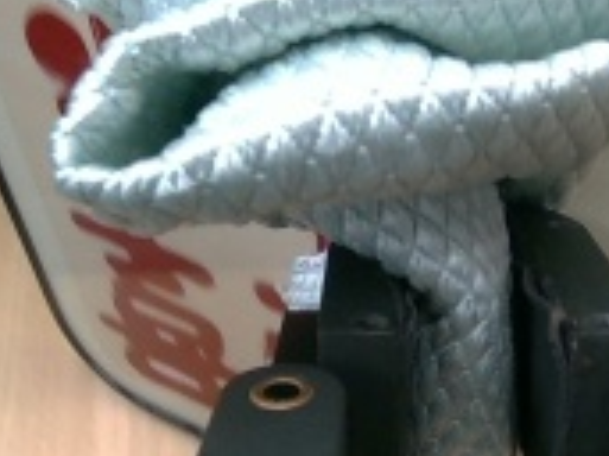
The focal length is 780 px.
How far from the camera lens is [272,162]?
0.228 feet

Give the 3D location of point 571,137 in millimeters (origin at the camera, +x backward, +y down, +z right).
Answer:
(-71, -9, 25)

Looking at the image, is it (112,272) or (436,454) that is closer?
(436,454)

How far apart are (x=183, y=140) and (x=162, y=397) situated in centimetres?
14.4

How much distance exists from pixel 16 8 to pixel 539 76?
0.357 feet

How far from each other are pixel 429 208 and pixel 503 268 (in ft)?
0.036

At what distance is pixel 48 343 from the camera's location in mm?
249

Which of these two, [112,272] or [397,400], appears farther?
[112,272]

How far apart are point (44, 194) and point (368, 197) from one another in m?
0.122

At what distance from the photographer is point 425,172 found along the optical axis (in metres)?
0.071

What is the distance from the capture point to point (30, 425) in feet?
0.759

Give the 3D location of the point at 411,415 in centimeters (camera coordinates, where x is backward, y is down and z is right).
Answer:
(-8.2, 2.0, 1.2)

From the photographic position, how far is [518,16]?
0.068 metres

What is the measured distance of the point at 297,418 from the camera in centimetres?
6.5

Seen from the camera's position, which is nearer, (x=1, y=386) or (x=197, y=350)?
(x=197, y=350)

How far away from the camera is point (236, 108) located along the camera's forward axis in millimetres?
73

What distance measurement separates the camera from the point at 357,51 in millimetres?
72

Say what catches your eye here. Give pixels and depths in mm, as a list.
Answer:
- cloth [386,33]: 73 mm
